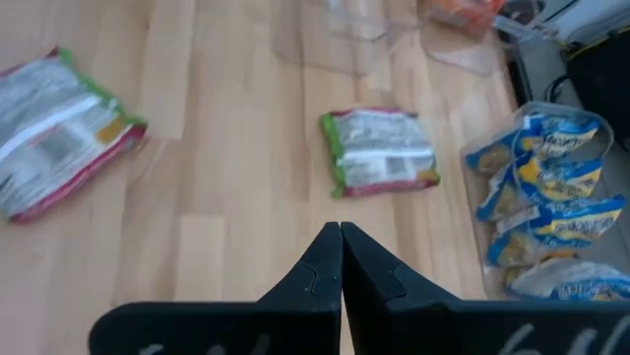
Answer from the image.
Relative to the jaws, the side-to-side position of the packet at [384, 157] is 7 cm to the right.
In the pointing direction, the distance still to close between the jaws and the packet at [384, 157] is 26 cm.
